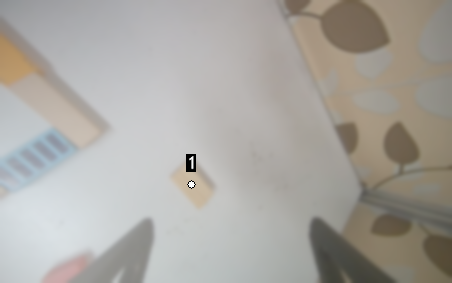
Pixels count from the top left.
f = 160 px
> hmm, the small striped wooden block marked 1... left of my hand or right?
left
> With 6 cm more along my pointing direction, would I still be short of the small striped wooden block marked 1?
yep
